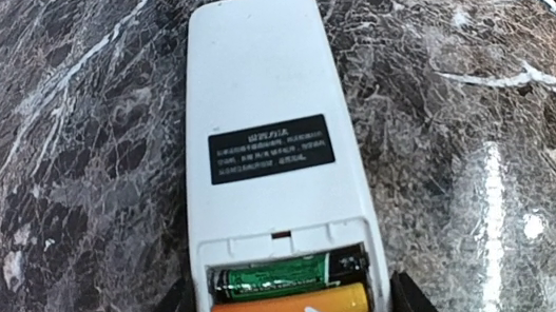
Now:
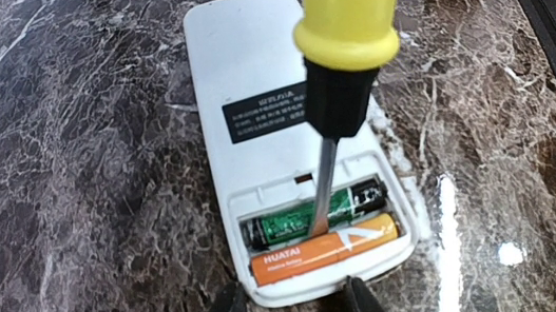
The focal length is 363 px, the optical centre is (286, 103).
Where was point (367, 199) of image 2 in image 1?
moved
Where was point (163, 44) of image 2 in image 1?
[395, 3]
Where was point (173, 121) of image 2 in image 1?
[452, 92]
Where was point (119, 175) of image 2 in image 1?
[415, 151]
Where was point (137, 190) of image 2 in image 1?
[442, 167]
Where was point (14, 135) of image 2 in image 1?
hidden
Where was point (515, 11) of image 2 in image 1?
out of view
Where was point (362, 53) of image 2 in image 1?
moved
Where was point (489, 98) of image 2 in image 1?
out of view
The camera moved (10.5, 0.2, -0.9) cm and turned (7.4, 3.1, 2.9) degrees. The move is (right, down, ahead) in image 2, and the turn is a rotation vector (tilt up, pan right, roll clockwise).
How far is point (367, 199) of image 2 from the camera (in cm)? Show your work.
In image 1: it moved, so can't triangulate
Depth by eye ~ 10.3 cm
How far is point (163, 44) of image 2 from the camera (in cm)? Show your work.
In image 1: (395, 3)
Lens distortion: too large to triangulate
Depth by eye ~ 18.0 cm
